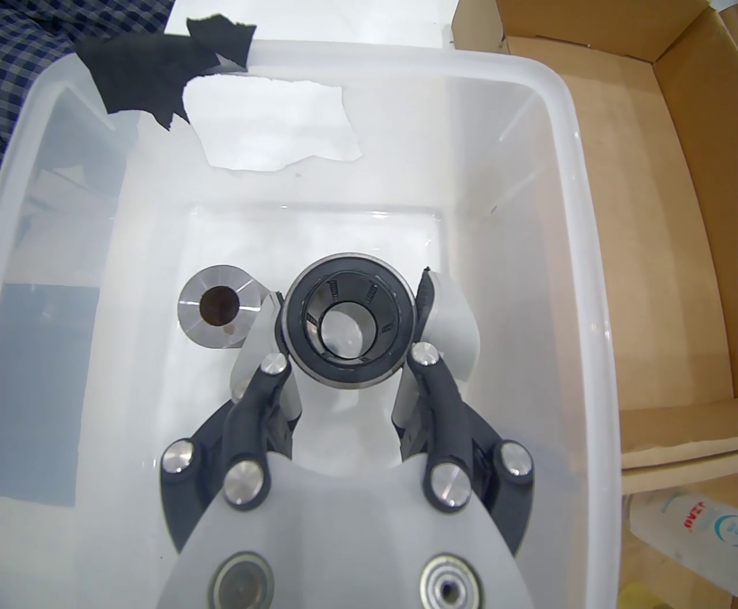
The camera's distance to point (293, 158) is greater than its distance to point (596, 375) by 6.5 centimeters.
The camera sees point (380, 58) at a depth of 9.2 centimeters.
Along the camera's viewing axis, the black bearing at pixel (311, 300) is 10.6 centimeters out.
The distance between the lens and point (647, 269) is 18.3 centimeters.
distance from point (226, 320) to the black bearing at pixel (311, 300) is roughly 4.8 centimeters
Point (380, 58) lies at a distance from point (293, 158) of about 6.6 centimeters.
